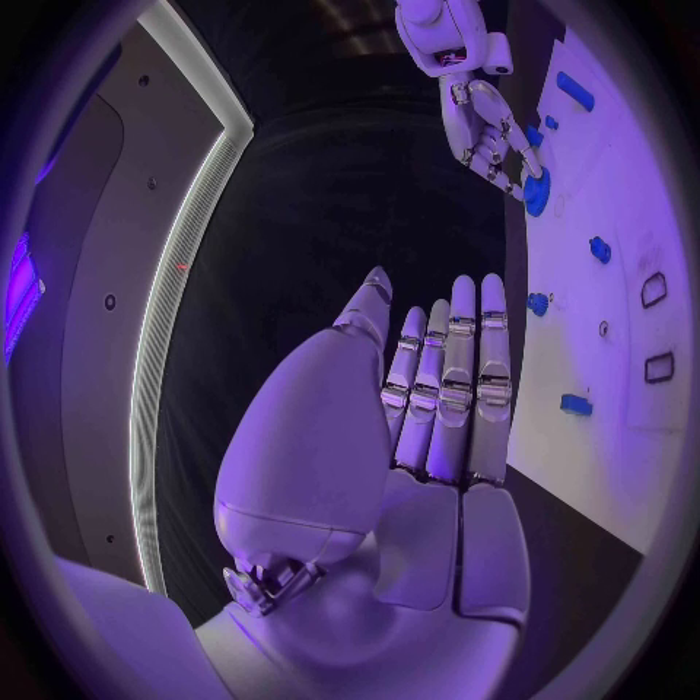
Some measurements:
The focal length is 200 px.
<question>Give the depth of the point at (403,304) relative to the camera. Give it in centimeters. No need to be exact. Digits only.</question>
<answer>56</answer>
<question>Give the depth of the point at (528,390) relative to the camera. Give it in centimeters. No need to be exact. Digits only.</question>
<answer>18</answer>
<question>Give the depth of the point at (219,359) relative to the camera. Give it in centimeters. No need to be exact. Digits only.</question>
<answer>76</answer>
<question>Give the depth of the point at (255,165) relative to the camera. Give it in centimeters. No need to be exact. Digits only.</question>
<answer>99</answer>
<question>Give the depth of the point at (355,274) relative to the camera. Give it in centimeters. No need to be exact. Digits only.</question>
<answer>62</answer>
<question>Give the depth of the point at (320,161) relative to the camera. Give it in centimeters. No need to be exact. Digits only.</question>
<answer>79</answer>
